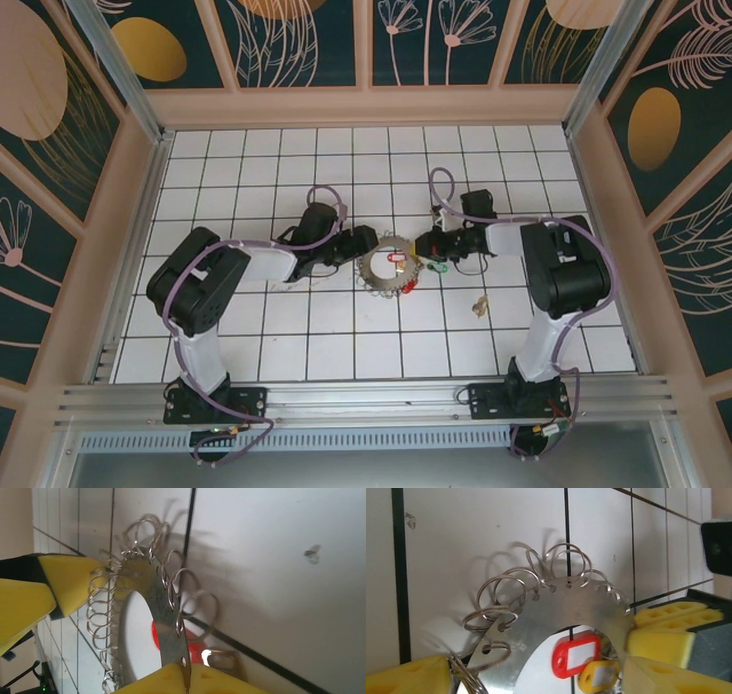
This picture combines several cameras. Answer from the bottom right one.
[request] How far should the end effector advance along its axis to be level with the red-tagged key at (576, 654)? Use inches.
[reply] 2.2 in.
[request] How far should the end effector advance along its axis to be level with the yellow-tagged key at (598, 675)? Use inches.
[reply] 2.3 in.
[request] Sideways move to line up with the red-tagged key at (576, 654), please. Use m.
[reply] That's 0.026 m to the right.
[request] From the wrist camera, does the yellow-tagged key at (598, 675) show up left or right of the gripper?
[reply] That's right.
